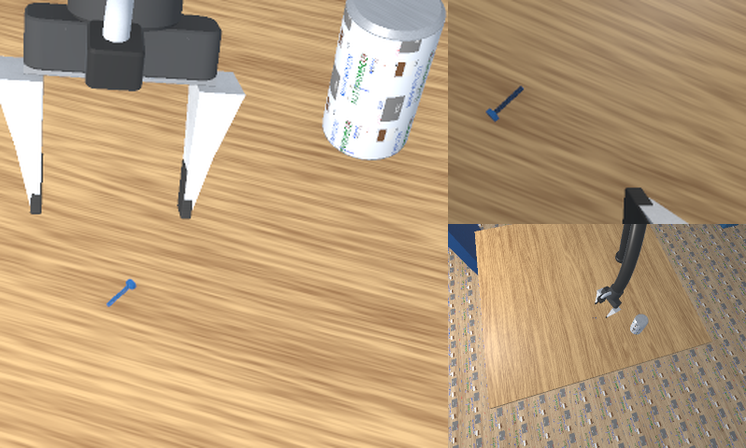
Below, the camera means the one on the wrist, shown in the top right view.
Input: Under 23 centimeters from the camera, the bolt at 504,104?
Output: Yes.
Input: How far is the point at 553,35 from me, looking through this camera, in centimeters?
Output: 16.9 centimeters.
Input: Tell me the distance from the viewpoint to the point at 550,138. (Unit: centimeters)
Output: 15.7 centimeters.
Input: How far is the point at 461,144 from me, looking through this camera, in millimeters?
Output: 141 millimeters.
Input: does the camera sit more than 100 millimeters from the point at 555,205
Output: Yes.
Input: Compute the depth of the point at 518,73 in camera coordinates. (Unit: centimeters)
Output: 15.8 centimeters.
